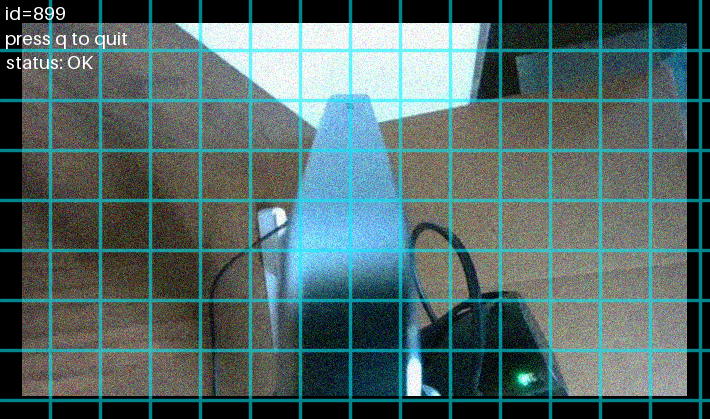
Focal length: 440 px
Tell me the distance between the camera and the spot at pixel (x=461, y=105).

Approximately 104.2 cm.

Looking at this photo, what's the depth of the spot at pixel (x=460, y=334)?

Around 26.3 cm.

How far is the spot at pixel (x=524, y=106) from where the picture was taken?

It's 100.3 cm away.

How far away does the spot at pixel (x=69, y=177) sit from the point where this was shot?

Approximately 33.3 cm.

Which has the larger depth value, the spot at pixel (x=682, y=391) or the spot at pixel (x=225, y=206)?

That's the spot at pixel (x=682, y=391).

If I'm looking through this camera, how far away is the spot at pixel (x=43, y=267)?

Close to 30.0 cm.

